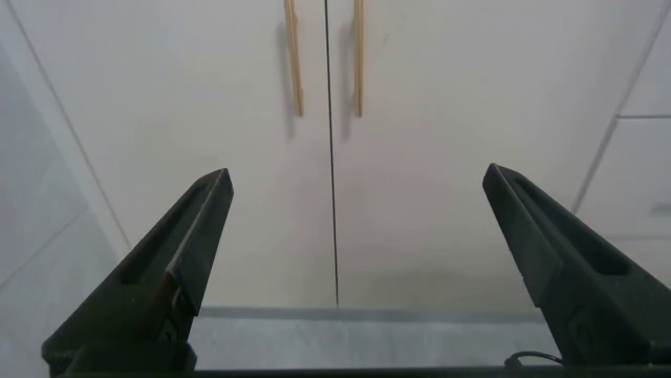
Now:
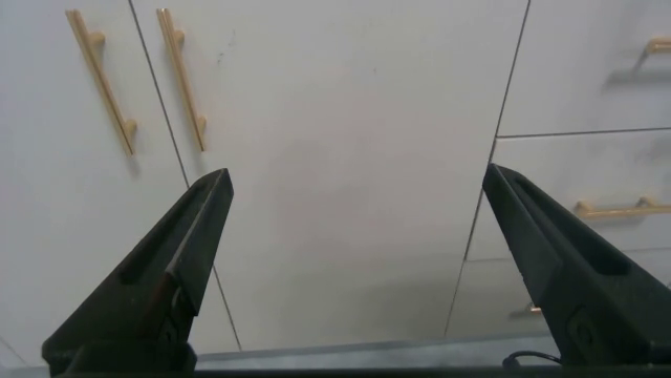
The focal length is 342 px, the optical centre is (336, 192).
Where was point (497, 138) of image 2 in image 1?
[618, 118]
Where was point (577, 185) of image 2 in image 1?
out of view
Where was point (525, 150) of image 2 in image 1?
[641, 132]
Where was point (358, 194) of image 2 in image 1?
[483, 165]
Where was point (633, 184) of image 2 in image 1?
out of view
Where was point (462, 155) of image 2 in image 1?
[582, 135]
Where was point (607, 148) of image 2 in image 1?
out of view
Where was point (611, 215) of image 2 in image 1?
out of view
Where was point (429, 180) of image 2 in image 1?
[548, 155]
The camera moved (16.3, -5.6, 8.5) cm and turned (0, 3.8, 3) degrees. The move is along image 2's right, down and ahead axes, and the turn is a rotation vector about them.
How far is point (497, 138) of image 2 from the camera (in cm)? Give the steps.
Match in image 1: (618, 118)
Lens distortion: small
Without the rotation = (618, 118) rotated by (0, -3.8, -3) degrees = (578, 108)
Shift in x = 578 - 497 = 81 px
Pixels from centre = 578 - 336 = 242 px
Depth = (focal length * move right - pixels from centre * move ahead) / shift = (342 * 16.3 - 242 * 8.5) / 81 = (5574.6 - 2057) / 81 = 3517.6 / 81 = 43.4 cm
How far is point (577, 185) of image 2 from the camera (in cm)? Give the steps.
Match in image 1: out of view, so can't triangulate
Depth by eye ~ 47.6 cm
